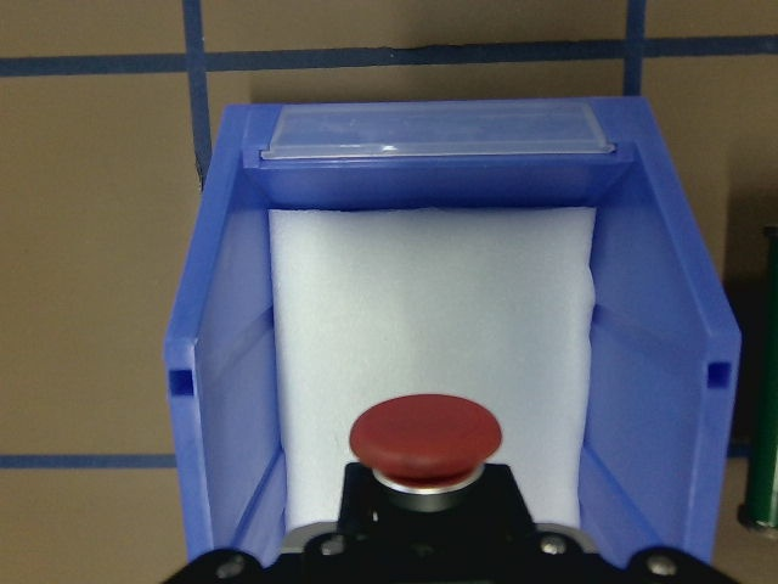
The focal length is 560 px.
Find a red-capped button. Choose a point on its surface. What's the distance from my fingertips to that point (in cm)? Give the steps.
Where the fingertips would meet: pixel (435, 496), depth ≈ 16.0 cm
Red-capped button: pixel (426, 438), depth ≈ 15.0 cm
Ahead = object depth - fingertip depth = 15.0 - 16.0 = -1.0 cm
Right of the fingertips ≈ -0.3 cm
Down from the fingertips ≈ -1.9 cm
Total distance = √(ahead² + right² + down²) = √((-1.0)² + (-0.3)² + (-1.9)²) = 2.2 cm
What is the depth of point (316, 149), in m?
0.262
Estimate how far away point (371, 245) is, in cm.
29.3
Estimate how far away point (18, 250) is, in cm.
34.5
